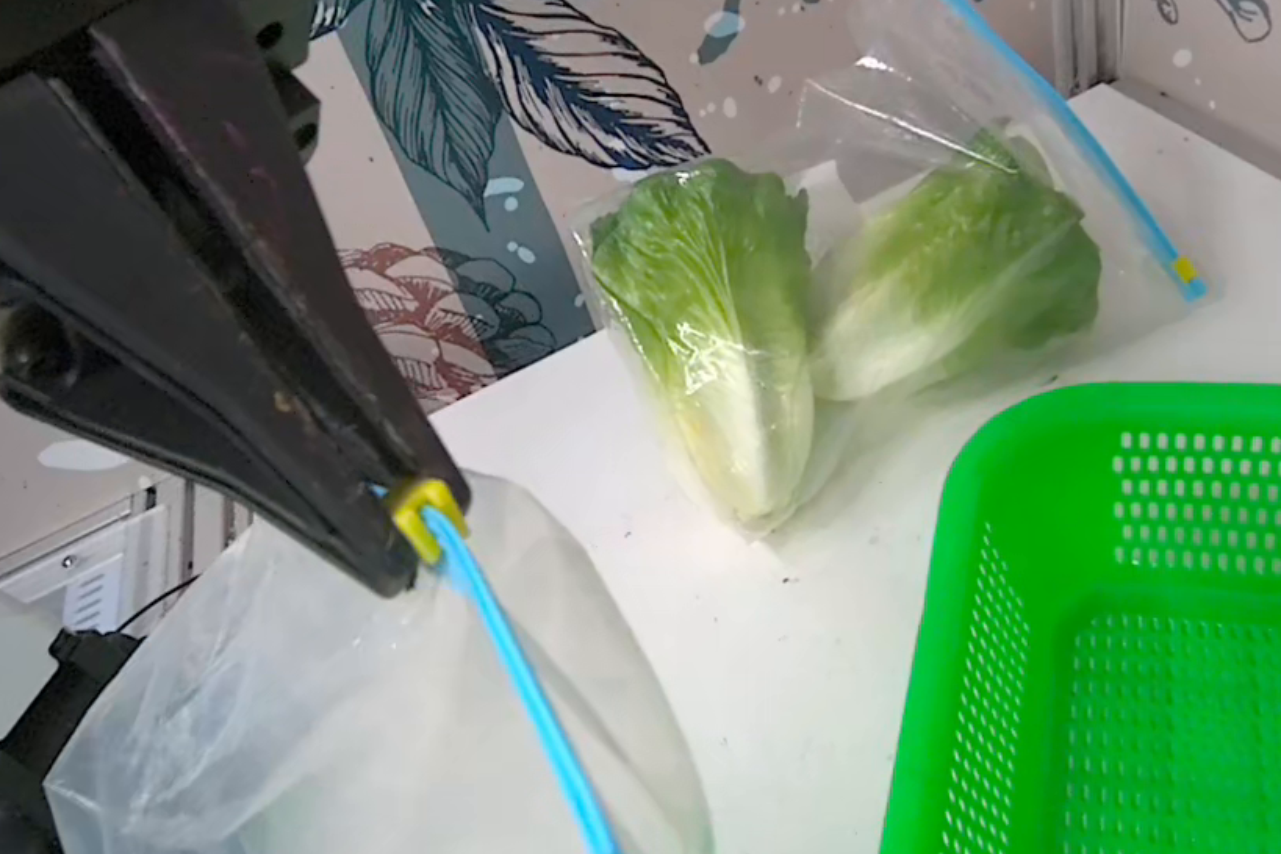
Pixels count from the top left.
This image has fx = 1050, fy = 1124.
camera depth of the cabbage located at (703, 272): 0.56 m
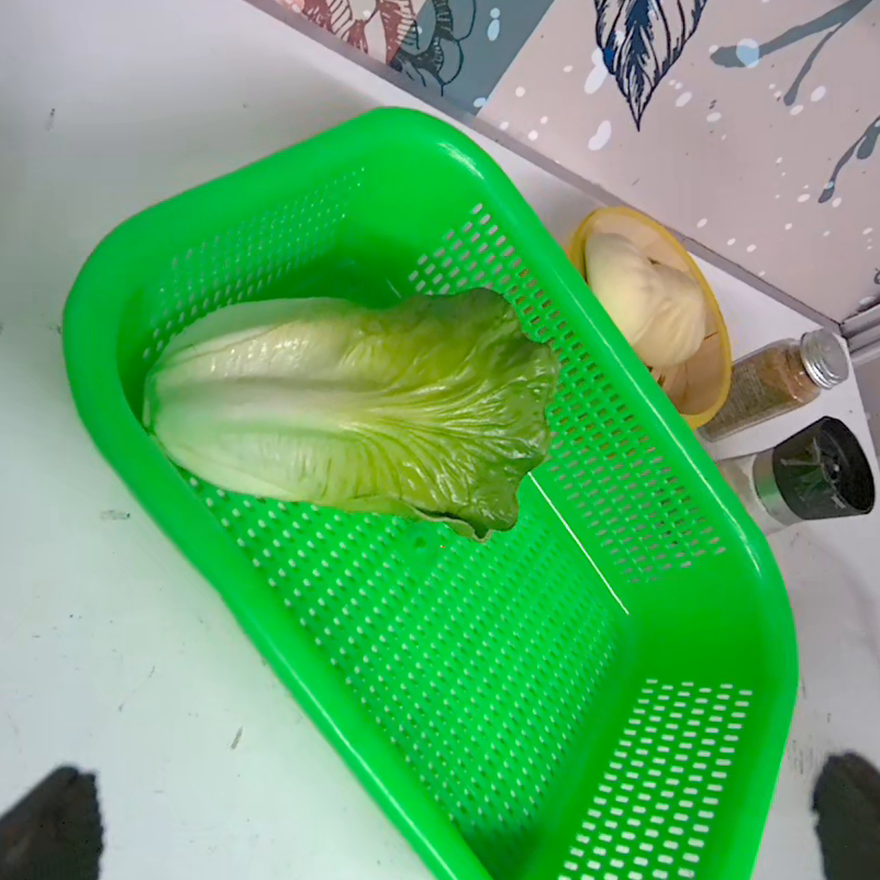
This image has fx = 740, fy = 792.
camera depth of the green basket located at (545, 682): 0.43 m
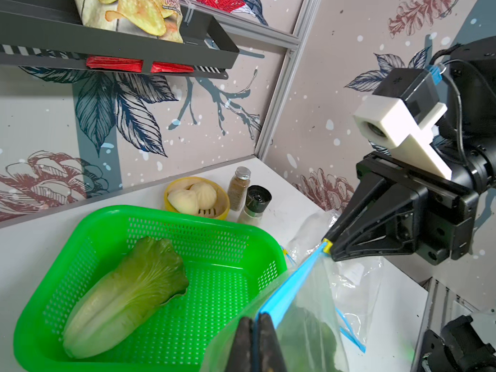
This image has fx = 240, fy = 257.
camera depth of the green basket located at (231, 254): 0.54 m
